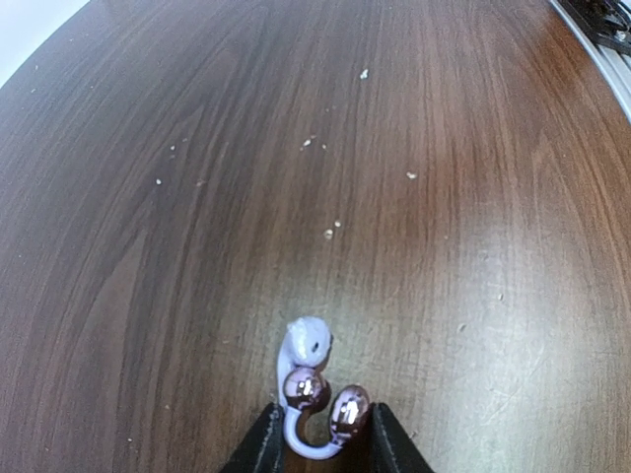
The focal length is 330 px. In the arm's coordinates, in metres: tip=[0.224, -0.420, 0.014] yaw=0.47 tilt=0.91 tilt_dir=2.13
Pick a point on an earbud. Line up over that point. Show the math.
Earbud: at (308, 389)
Spot straight below the gripper: (327, 418)
Error right in the image ≈ -0.004 m
Error up in the image ≈ 0.009 m
Image right, in the arm's axes = (cos(yaw), sin(yaw)) = (cos(0.47), sin(0.47)) = (0.892, 0.453)
Image up, in the arm's axes = (-sin(yaw), cos(yaw)) = (-0.453, 0.892)
Move = error right × image right + error up × image up = -0.004 × (0.892, 0.453) + 0.009 × (-0.453, 0.892) = (-0.008, 0.006) m
Target = tip + move = (0.224, -0.420) + (-0.008, 0.006) = (0.216, -0.414) m
Length of the move = √((-0.008)² + 0.006²) = 0.010 m
Already lined up (within 0.02 m)? 0.010 < 0.02, so yes
